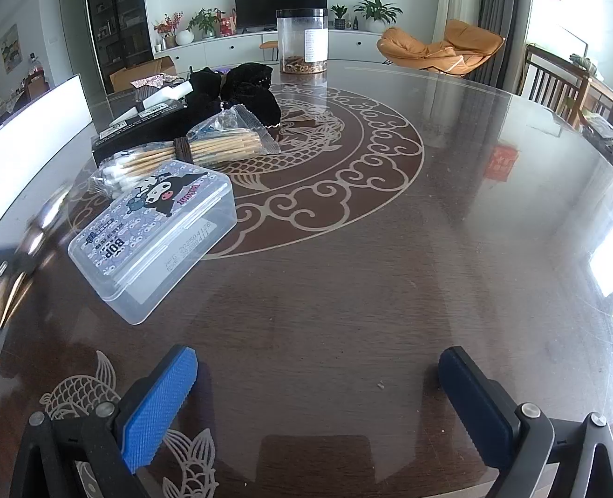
Operator: Camera distance of the surface at (309, 462)? (in mm)
Robot: 85
Operator: Determine whether the surface at (496, 281) is located at a distance greater than 200 mm from the camera. Write 1 for yes and 0 for no.
Robot: 0
Operator: Please tell me the depth of the surface at (438, 113) as seen from the camera. (in mm)
Robot: 305
Operator: I want to know how far the surface at (401, 472) is from the surface at (496, 281). (in mm)
Robot: 114
Operator: Let me know the depth of the surface at (401, 472). (in mm)
Robot: 79
